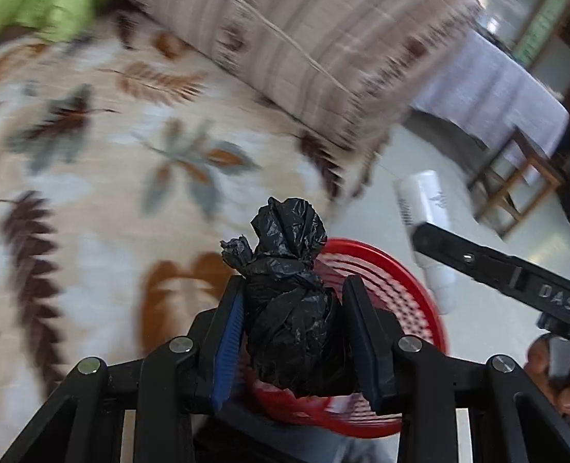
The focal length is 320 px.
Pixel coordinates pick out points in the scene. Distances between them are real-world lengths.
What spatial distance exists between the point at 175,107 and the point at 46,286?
300 millimetres

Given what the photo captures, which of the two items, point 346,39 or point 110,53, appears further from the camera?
point 110,53

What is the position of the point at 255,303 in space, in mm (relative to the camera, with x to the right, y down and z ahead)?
(-10, 25, 106)

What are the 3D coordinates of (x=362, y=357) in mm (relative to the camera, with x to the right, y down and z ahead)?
(22, 36, 83)

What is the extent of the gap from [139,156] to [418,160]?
1570 mm

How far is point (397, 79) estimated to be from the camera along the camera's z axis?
354 mm

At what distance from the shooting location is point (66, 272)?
208 millimetres

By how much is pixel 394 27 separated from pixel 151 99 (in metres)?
0.345

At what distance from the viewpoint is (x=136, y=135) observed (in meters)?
0.333

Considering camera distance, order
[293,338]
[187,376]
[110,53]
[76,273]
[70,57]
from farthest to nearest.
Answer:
[110,53] → [70,57] → [76,273] → [293,338] → [187,376]

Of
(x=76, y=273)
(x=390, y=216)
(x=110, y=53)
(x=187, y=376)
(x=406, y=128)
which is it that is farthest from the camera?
(x=406, y=128)

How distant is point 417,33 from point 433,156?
1.575 meters

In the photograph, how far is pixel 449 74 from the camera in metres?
1.450

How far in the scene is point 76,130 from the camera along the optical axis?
0.303 meters

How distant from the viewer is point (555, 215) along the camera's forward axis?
210.3 cm

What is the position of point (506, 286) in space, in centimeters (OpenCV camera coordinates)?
(11.0, 3.0, 12.9)

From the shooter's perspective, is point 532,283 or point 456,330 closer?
point 532,283

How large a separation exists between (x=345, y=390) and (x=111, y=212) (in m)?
0.252

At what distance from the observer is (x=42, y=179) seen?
24.7 cm

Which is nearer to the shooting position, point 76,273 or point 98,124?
point 76,273

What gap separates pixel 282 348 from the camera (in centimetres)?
9.7

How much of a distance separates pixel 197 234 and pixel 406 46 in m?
0.337

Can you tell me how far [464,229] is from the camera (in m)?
1.323
